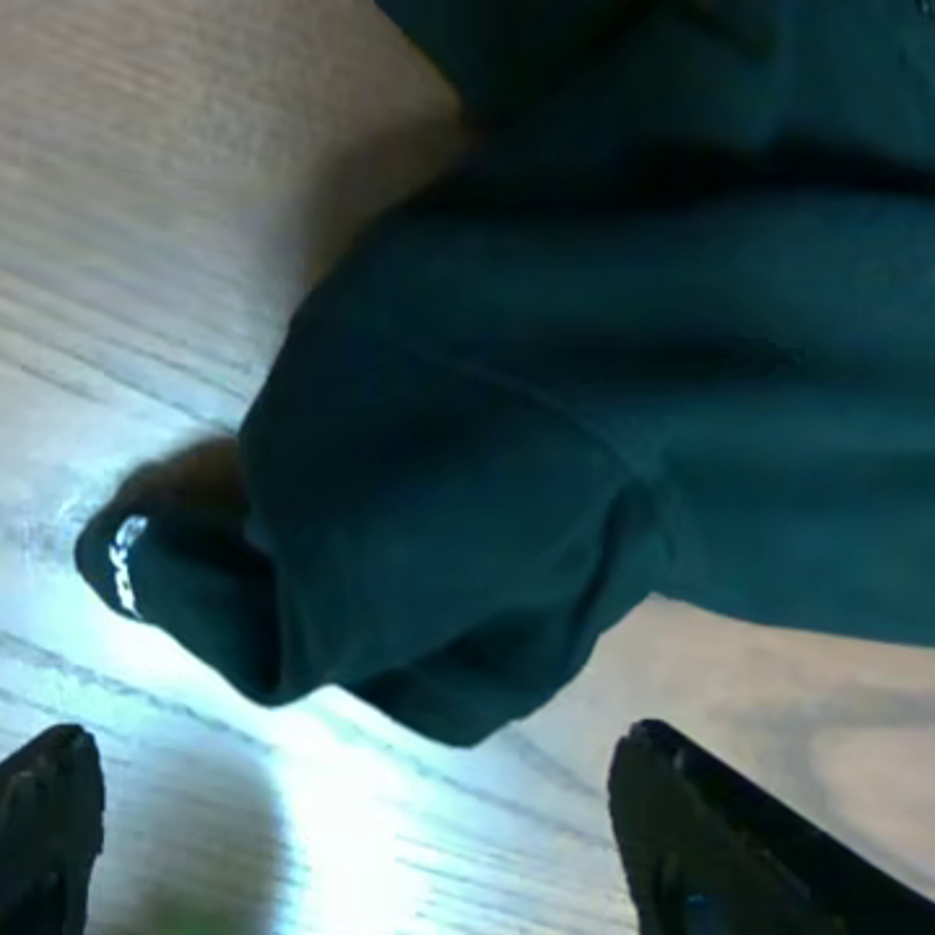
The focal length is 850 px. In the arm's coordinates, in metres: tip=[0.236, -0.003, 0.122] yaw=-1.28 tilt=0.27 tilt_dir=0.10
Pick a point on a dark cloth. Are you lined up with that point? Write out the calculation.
Dark cloth: at (744, 362)
Spot straight below the gripper: (332, 539)
Error right in the image ≈ 0.097 m
Error up in the image ≈ 0.040 m
Image right, in the arm's axes = (cos(yaw), sin(yaw)) = (cos(-1.28), sin(-1.28)) = (0.287, -0.958)
Image up, in the arm's axes = (-sin(yaw), cos(yaw)) = (0.958, 0.287)
Move = error right * image right + error up * image up = 0.097 * (0.287, -0.958) + 0.040 * (0.958, 0.287) = (0.066, -0.081) m
Target = tip + move = (0.236, -0.003) + (0.066, -0.081) = (0.302, -0.084) m
Length of the move = sqrt(0.066^2 + (-0.081)^2) = 0.104 m
Lined up (within 0.02 m)? 0.104 >= 0.02, so no
